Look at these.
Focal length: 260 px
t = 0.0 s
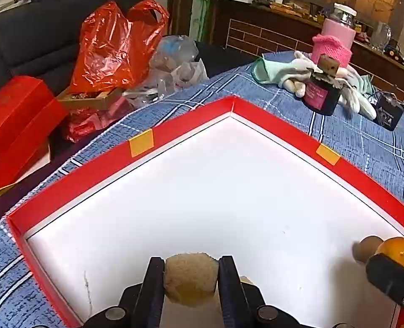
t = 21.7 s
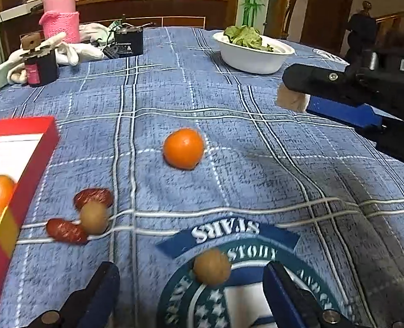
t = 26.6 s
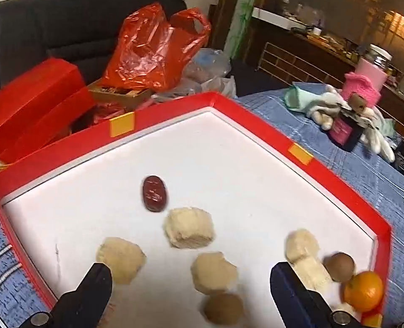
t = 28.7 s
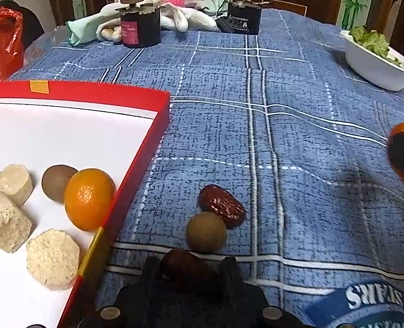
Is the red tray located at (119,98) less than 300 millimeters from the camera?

yes

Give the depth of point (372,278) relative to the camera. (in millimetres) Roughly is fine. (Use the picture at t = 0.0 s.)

111

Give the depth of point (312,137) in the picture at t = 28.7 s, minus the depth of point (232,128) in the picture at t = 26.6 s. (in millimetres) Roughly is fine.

-93

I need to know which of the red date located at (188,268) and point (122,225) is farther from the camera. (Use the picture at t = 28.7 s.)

point (122,225)

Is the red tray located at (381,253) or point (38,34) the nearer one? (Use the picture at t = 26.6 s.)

red tray located at (381,253)

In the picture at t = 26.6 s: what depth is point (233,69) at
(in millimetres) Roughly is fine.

1203

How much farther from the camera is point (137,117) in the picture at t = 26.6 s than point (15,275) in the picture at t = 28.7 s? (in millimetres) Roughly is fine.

118

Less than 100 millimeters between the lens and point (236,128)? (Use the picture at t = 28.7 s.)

no

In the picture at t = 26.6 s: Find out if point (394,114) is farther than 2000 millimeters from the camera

no

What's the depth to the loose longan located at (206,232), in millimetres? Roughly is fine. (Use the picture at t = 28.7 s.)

127

